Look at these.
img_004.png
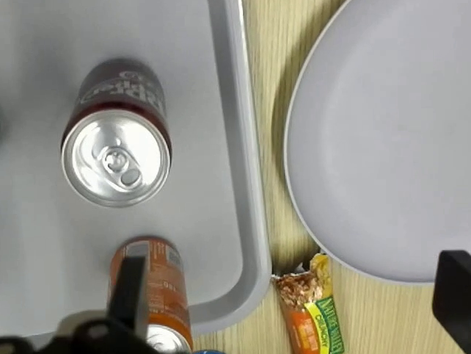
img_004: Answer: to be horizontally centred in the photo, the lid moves right.
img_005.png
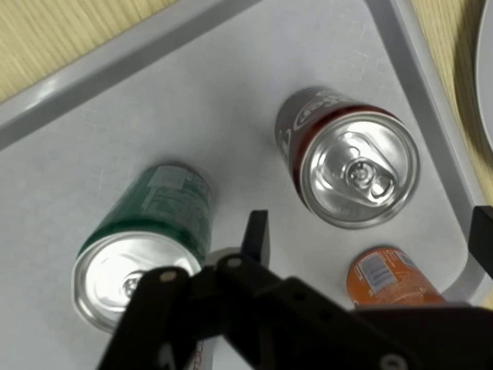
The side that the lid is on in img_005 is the right.
